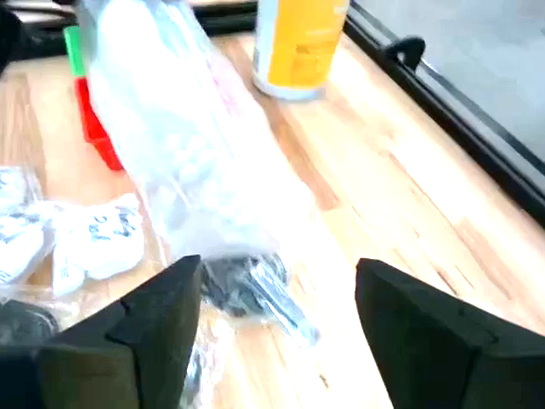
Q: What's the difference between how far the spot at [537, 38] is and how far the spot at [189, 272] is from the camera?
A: approx. 2656 mm
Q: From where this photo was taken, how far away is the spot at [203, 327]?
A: approx. 302 mm
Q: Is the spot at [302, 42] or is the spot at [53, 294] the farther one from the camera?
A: the spot at [302, 42]
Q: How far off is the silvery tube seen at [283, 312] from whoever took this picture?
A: approx. 312 mm
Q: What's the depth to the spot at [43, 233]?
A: approx. 308 mm
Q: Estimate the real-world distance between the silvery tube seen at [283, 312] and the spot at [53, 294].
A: approx. 194 mm
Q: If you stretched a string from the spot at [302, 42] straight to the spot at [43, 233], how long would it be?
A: approx. 349 mm
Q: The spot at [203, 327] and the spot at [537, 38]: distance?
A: approx. 3359 mm
